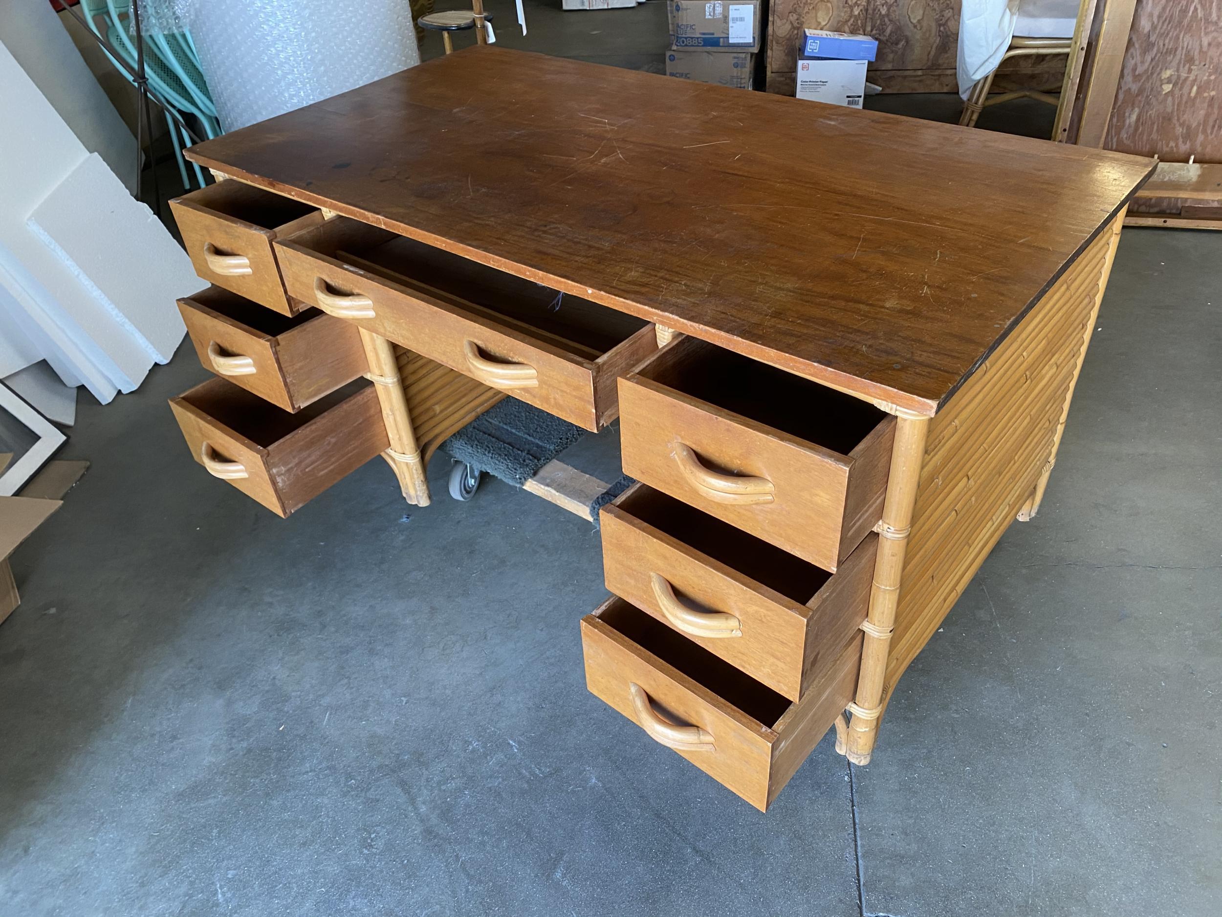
**Question:** What's the as-the-crow-flies distance from the stacked rattan side panel at [992, 449] to the open drawer at [470, 316] (feet)? Answer in JSON.
**Answer:** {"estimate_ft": 2.9}

**Question:** Between the mahogany desk top at [708, 208] and the cardboard box at [711, 66], which is nearer the lens? Answer in JSON.
**Answer:** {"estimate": "mahogany desk top"}

**Question:** How far back from the open drawer at [470, 316] is pixel [65, 548] along the optical axis (feet)? Answer in JSON.
**Answer:** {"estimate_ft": 2.4}

